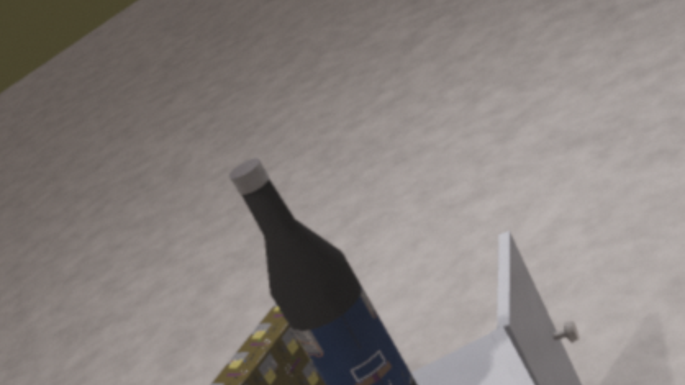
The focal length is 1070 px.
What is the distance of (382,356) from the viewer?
3.200 feet

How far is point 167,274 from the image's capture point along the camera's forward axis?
241.7 centimetres

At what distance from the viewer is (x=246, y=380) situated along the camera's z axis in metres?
1.22

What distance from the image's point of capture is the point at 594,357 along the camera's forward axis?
1.45m

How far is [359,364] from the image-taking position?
37.99 inches

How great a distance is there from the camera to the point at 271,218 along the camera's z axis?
0.93 meters

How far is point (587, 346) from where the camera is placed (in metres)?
1.48

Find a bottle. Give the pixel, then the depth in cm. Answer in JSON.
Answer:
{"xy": [333, 318], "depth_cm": 94.5}
